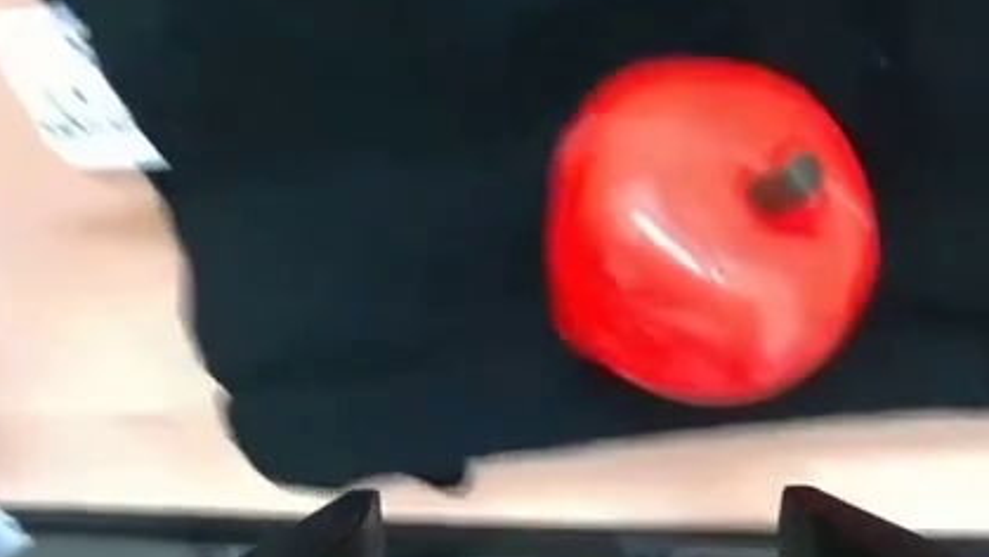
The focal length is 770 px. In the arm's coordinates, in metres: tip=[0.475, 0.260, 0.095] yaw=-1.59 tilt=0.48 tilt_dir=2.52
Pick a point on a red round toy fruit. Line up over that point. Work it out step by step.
Red round toy fruit: at (709, 234)
Going straight down, the gripper lands at: (636, 364)
Error right in the picture: about 0.008 m
Error up in the picture: about 0.024 m
Picture right, in the arm's axes = (cos(yaw), sin(yaw)) = (cos(-1.59), sin(-1.59)) = (-0.019, -1.000)
Picture up, in the arm's axes = (-sin(yaw), cos(yaw)) = (1.000, -0.019)
Move = error right * picture right + error up * picture up = 0.008 * (-0.019, -1.000) + 0.024 * (1.000, -0.019) = (0.024, -0.008) m
Target = tip + move = (0.475, 0.260) + (0.024, -0.008) = (0.499, 0.252) m
Length of the move = sqrt(0.024^2 + (-0.008)^2) = 0.025 m
Lined up to begin with (within 0.02 m)? 0.025 >= 0.02, so no
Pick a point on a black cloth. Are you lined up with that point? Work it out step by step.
Black cloth: at (352, 93)
Going straight down, the gripper lands at: (636, 364)
Error right in the picture: about -0.069 m
Error up in the picture: about 0.024 m
Picture right, in the arm's axes = (cos(yaw), sin(yaw)) = (cos(-1.59), sin(-1.59)) = (-0.019, -1.000)
Picture up, in the arm's axes = (-sin(yaw), cos(yaw)) = (1.000, -0.019)
Move = error right * picture right + error up * picture up = -0.069 * (-0.019, -1.000) + 0.024 * (1.000, -0.019) = (0.025, 0.069) m
Target = tip + move = (0.475, 0.260) + (0.025, 0.069) = (0.500, 0.329) m
Length of the move = sqrt(0.025^2 + 0.069^2) = 0.073 m
Lined up (within 0.02 m)? 0.073 >= 0.02, so no
